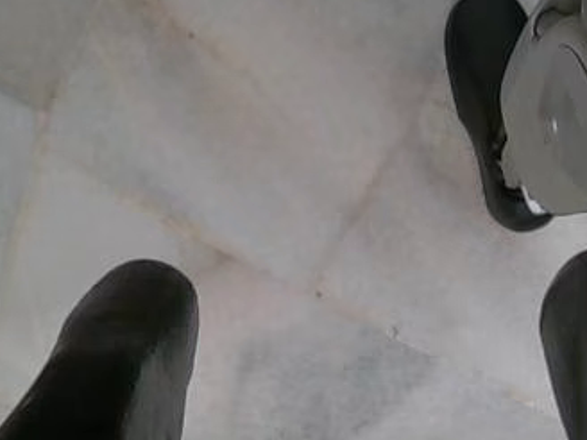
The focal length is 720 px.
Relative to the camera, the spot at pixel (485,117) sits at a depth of 54.1 centimeters.
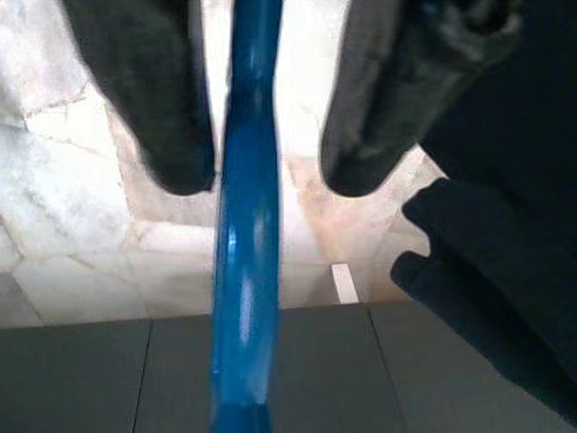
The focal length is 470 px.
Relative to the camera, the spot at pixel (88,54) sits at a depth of 6.1 centimeters.
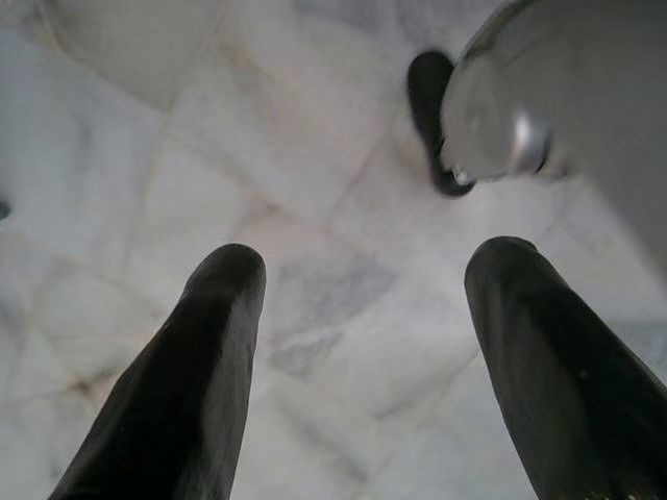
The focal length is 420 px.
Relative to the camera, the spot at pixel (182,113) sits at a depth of 56.0 centimeters.
